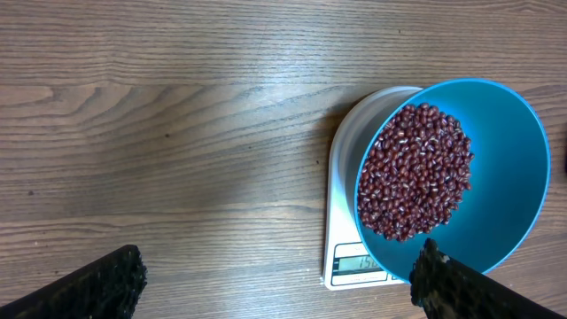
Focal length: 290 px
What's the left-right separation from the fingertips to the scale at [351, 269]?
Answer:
right 75 millimeters
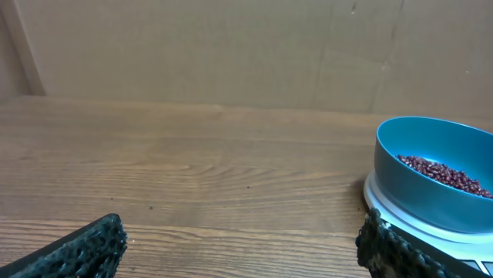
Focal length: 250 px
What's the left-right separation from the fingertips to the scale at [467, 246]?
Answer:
right 230 millimeters
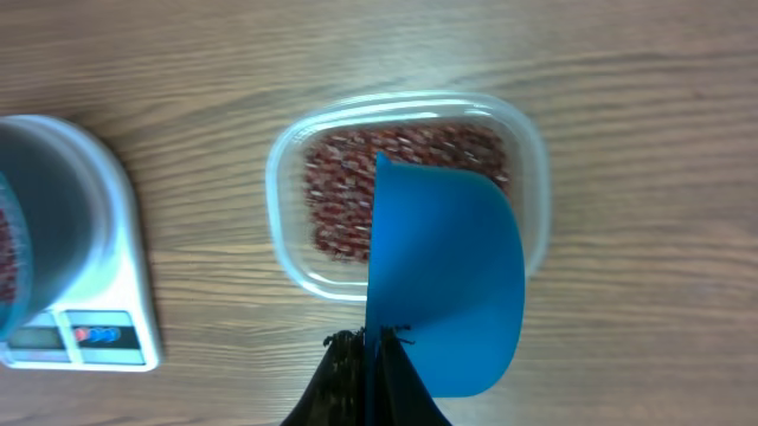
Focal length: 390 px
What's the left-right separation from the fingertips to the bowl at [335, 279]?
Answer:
left 28 millimeters
